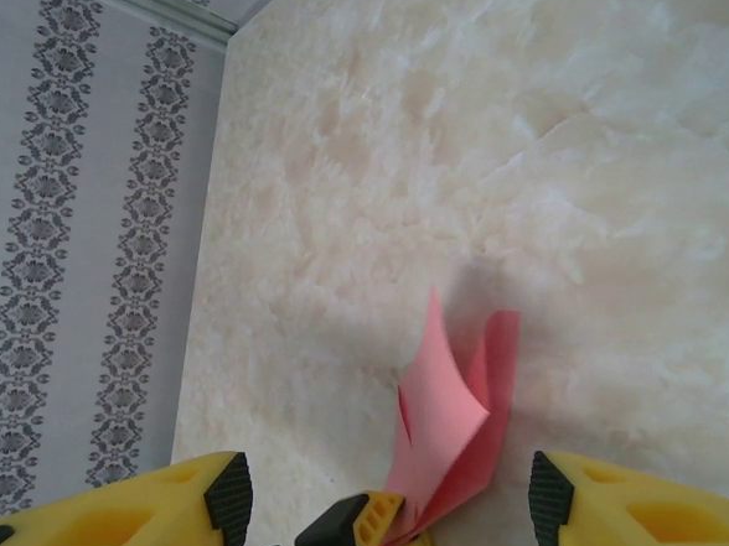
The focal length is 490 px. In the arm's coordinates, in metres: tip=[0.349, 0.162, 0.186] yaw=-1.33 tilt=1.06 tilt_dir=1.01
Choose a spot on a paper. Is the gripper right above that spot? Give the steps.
Paper: at (456, 409)
Spot straight below the gripper: (719, 434)
Error right in the image ~ -0.113 m
Error up in the image ~ 0.011 m
Image right, in the arm's axes = (cos(yaw), sin(yaw)) = (cos(-1.33), sin(-1.33)) = (0.238, -0.971)
Image up, in the arm's axes = (-sin(yaw), cos(yaw)) = (0.971, 0.238)
Move = error right * image right + error up * image up = -0.113 * (0.238, -0.971) + 0.011 * (0.971, 0.238) = (-0.016, 0.112) m
New position = tip + move = (0.349, 0.162) + (-0.016, 0.112) = (0.333, 0.274) m
Length of the move = sqrt((-0.016)**2 + 0.112**2) = 0.113 m
Lined up (within 0.02 m)? 0.113 >= 0.02, so no
